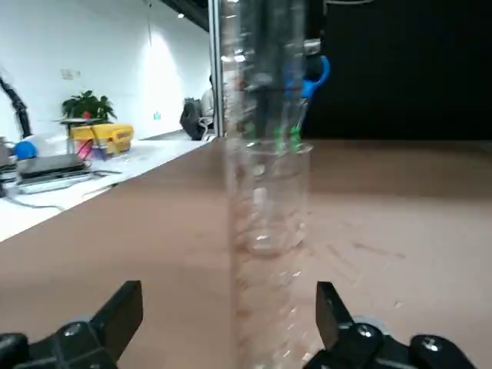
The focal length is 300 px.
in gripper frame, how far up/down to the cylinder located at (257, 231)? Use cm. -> down: 3.8
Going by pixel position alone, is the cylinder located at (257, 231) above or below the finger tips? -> above
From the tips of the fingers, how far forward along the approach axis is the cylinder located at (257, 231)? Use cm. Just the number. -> 24.3
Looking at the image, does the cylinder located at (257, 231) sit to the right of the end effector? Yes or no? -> yes
